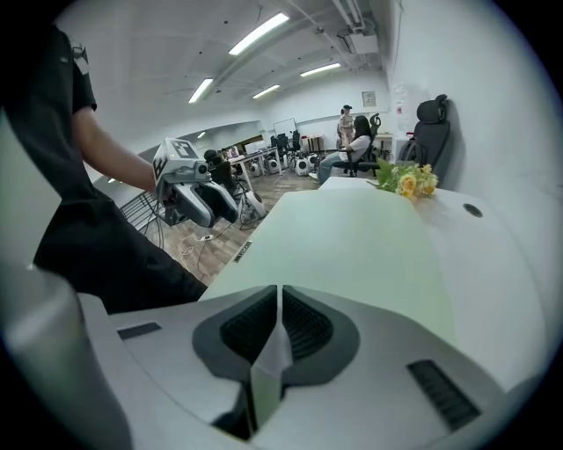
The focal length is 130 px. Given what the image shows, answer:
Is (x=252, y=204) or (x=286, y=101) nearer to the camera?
(x=252, y=204)

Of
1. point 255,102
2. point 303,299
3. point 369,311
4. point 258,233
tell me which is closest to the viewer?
point 369,311

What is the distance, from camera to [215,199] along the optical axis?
0.245m

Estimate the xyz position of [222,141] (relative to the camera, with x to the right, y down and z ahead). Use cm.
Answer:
(-229.4, -305.4, 432.2)

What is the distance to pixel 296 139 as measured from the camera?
479.1 centimetres

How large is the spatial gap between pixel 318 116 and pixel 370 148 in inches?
163.90

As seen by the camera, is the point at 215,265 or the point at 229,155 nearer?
the point at 215,265

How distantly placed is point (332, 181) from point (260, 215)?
4.852ft

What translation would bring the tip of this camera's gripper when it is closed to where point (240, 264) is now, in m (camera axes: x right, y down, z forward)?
(-0.049, 0.005, 0.061)

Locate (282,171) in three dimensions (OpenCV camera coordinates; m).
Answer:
(0.003, -1.522, 3.907)

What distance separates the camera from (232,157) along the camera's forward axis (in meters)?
2.768

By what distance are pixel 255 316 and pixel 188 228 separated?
2716 mm

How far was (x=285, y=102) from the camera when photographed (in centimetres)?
444.9

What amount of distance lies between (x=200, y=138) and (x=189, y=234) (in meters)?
3.892

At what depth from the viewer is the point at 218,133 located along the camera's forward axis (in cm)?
415.8

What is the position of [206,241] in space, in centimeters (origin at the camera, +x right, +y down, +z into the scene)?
(-108.1, 28.0, 171.6)

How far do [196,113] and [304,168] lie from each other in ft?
13.673

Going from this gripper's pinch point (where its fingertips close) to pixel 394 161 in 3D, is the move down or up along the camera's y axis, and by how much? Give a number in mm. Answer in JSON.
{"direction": "up", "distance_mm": 585}

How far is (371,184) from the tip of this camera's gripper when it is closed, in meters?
0.450

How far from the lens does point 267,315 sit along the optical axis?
0.084m

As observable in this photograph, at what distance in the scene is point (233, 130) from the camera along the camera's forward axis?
4455mm

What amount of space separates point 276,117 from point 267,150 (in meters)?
3.333

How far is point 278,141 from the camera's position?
14.479 ft

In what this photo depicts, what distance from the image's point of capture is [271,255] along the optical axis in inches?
6.91

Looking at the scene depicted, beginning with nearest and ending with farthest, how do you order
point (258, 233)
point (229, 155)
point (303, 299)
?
1. point (303, 299)
2. point (258, 233)
3. point (229, 155)

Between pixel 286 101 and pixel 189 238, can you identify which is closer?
pixel 189 238

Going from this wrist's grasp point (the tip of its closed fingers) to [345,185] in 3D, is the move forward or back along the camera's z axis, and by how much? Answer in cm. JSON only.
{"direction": "forward", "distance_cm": 31.7}
